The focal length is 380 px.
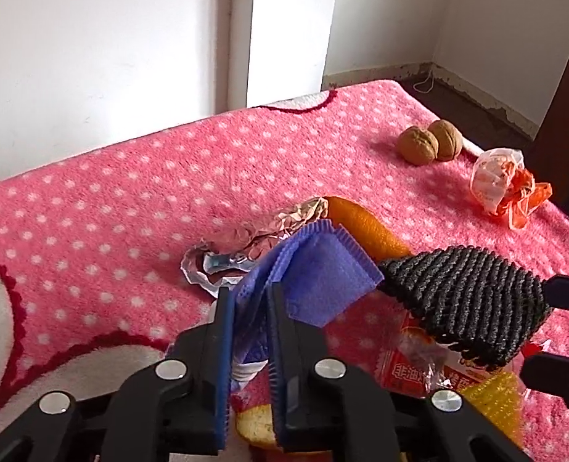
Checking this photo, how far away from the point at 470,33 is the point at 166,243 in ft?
6.199

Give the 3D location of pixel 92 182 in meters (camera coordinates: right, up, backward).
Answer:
(-0.131, 0.032, -0.234)

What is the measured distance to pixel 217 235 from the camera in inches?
7.58

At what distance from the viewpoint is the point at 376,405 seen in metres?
0.070

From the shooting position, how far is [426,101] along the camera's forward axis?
1585 millimetres

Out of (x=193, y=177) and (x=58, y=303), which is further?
(x=193, y=177)

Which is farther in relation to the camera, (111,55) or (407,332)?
(111,55)

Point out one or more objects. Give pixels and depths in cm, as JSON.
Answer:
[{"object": "purple cloth", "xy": [309, 280], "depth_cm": 13.6}]

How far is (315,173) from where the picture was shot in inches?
11.22

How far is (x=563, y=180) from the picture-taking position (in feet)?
2.758

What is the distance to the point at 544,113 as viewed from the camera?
4.612 feet

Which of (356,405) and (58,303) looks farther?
(58,303)

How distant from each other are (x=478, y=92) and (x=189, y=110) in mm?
1442

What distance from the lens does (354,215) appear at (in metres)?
0.228

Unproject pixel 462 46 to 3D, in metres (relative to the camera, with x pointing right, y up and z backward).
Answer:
(0.914, 0.890, -1.583)

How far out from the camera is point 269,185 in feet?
0.875

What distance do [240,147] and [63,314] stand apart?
0.178 m

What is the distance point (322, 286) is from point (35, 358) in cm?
14.5
